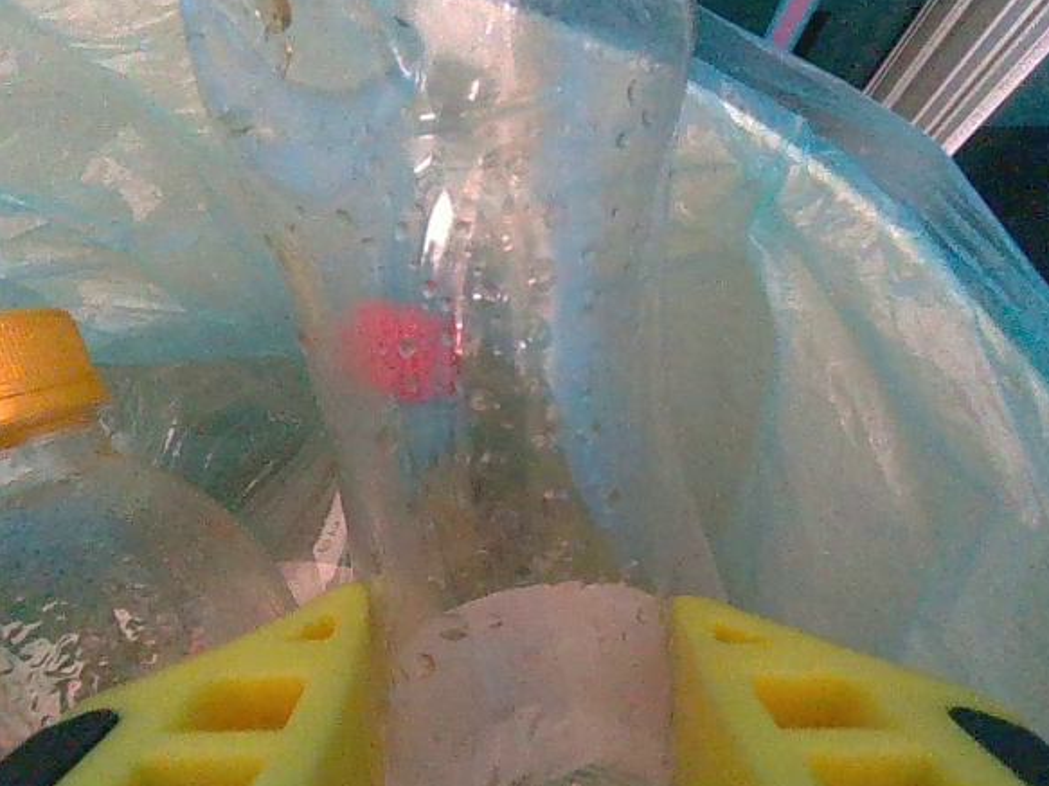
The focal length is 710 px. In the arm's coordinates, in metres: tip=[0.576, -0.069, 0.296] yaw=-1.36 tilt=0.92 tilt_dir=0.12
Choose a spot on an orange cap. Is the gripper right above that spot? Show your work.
Orange cap: at (17, 367)
Where the gripper would land: (527, 635)
Offset right in the image ≈ -0.073 m
Offset up in the image ≈ 0.035 m
Image right, in the arm's axes = (cos(yaw), sin(yaw)) = (cos(-1.36), sin(-1.36)) = (0.209, -0.978)
Image up, in the arm's axes = (-sin(yaw), cos(yaw)) = (0.978, 0.209)
Move = offset right × image right + offset up × image up = -0.073 × (0.209, -0.978) + 0.035 × (0.978, 0.209) = (0.019, 0.079) m
Goal = tip + move = (0.576, -0.069) + (0.019, 0.079) = (0.595, 0.010) m
Length of the move = √(0.019² + 0.079²) = 0.081 m
Lined up (within 0.02 m)? 0.081 ≥ 0.02, so no
